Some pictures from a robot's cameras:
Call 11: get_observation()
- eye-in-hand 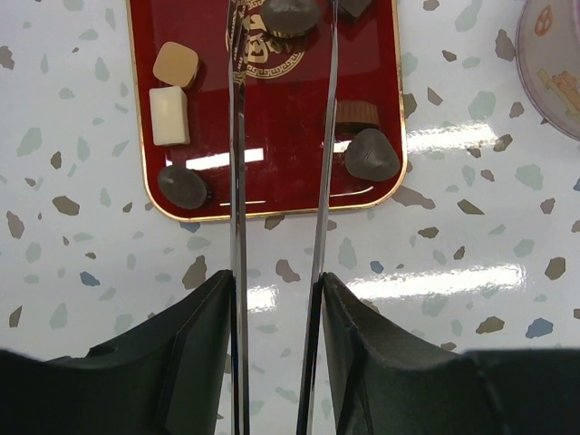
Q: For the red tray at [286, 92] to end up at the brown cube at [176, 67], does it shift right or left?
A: left
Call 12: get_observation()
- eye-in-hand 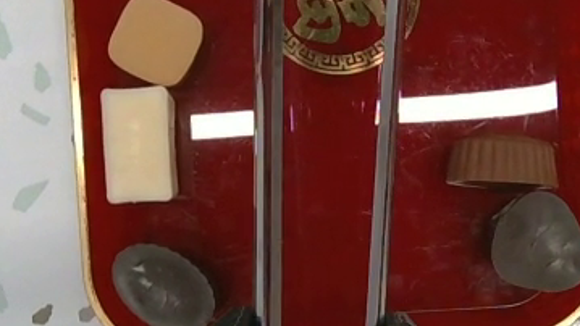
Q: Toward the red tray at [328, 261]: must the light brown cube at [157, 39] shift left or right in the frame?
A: right
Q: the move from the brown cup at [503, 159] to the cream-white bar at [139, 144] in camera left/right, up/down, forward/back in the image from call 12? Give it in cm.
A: left 11.4 cm, up 0.5 cm and forward 0.3 cm
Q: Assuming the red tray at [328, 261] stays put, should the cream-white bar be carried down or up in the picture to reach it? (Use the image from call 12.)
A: down
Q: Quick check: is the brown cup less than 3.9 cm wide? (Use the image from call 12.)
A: yes
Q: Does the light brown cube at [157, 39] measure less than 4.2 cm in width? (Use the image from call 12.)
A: yes
